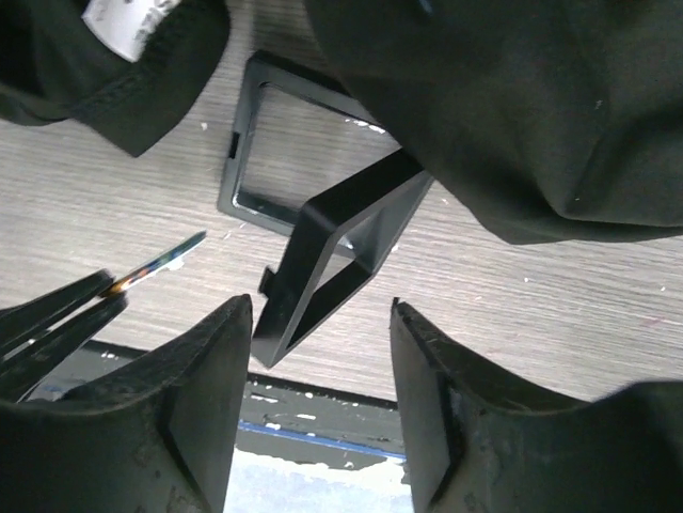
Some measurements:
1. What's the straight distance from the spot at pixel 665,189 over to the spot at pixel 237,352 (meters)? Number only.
0.140
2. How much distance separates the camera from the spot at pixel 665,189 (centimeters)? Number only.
14.6
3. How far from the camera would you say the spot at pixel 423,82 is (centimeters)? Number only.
10.5
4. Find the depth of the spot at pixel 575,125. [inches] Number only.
4.7
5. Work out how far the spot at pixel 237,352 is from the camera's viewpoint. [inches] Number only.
4.9
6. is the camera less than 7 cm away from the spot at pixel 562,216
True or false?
False
